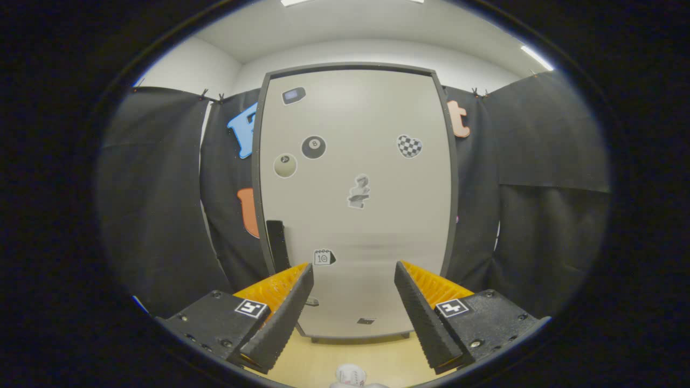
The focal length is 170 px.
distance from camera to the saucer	Not visible
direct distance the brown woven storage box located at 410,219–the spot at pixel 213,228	Not in this picture
the spot at pixel 475,195–the spot at pixel 369,154 distance	0.87 m
black vertical handle pixel	276,243
